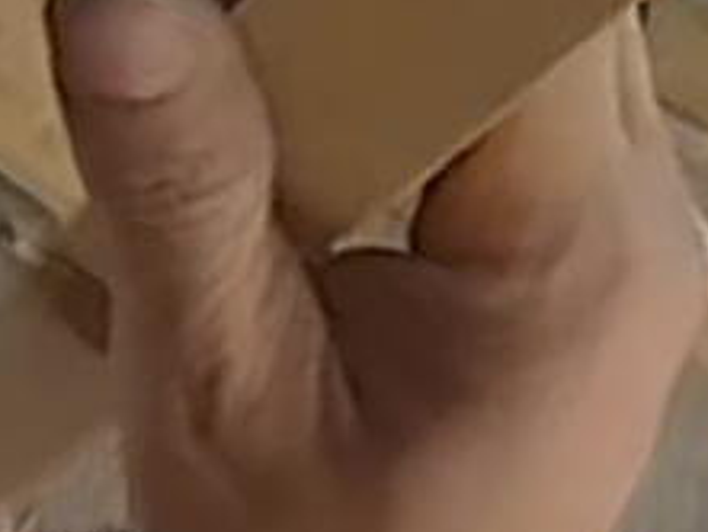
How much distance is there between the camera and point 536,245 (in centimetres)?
25.5

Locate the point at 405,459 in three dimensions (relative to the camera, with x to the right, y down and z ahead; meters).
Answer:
(0.006, 0.023, 0.261)

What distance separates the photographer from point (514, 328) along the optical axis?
258 mm

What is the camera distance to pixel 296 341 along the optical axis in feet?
0.858

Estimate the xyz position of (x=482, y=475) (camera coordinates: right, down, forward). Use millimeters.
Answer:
(15, 25, 264)

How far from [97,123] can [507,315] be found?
0.173 ft

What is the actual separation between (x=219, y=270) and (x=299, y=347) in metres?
0.015

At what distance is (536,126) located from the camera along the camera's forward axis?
0.253 meters

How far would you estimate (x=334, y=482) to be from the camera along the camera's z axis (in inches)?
10.27

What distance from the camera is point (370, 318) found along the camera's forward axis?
0.266 m

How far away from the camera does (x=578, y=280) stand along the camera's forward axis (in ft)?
0.843

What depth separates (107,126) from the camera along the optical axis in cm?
24.5

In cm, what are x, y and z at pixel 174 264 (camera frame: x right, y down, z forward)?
(-2.1, 0.0, 25.3)

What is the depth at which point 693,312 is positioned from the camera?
11.03 inches
